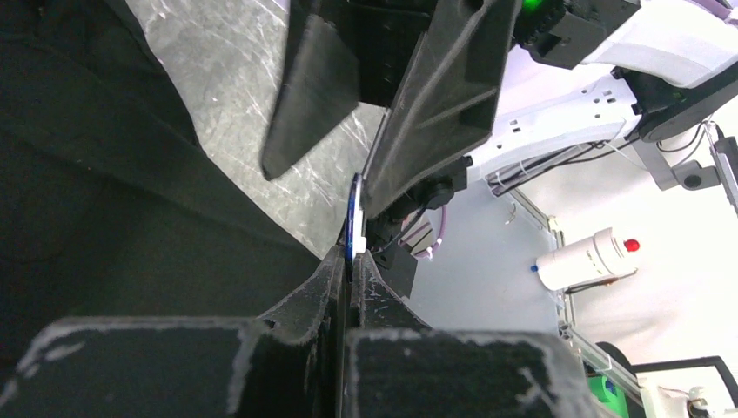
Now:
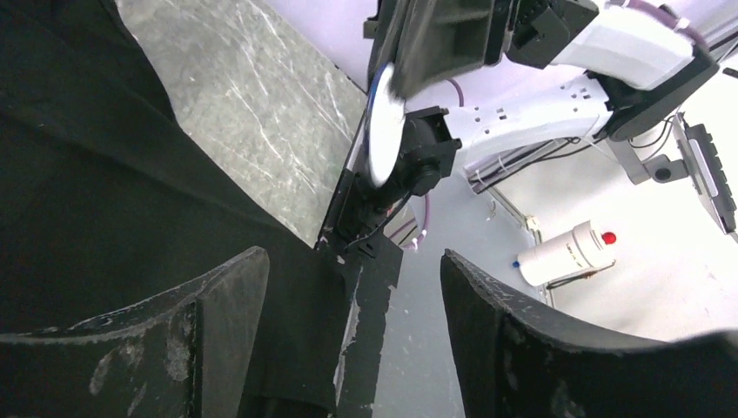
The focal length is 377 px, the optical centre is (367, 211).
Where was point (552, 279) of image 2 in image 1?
[571, 284]
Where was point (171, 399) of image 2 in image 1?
on the gripper
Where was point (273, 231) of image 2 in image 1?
[290, 249]
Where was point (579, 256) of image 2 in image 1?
[599, 263]
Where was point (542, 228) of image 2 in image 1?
[564, 229]
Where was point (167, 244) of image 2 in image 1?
[191, 266]
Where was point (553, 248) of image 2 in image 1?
[573, 254]
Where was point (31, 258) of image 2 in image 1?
[73, 285]
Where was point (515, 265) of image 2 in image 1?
[533, 269]
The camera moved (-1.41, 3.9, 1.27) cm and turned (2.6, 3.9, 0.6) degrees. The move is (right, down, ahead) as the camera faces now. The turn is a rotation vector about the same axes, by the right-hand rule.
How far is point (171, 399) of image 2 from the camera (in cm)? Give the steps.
Match in image 1: it moves with the camera, so can't triangulate
Estimated depth ≈ 7.6 cm
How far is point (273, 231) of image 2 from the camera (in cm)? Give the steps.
Match in image 1: (290, 249)
Lens distortion: small
Without the rotation = (290, 249) rotated by (-2.6, -3.9, -0.6) degrees = (263, 268)
Shift in y = 268 − 231 = 37 px
Pixels from centre = 268 − 211 = 57 px
Depth = (focal length × move down − pixels from centre × move ahead) ÷ shift = (377 × 3.9 − 57 × 1.27) ÷ 37 = (1470.3 − 72.39) ÷ 37 = 1397.91 ÷ 37 = 37.8 cm
